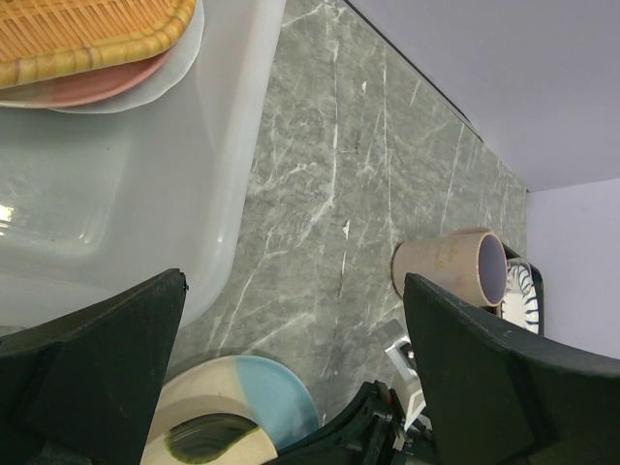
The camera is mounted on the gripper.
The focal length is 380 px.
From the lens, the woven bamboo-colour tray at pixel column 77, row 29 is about 19.9 cm away.
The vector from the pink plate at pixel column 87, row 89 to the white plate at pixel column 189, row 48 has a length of 8.3 cm.
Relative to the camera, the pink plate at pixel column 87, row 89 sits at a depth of 20.7 cm.
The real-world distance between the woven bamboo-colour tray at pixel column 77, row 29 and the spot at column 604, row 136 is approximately 82.4 cm.
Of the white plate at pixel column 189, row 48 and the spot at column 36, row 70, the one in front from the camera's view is the spot at column 36, row 70.
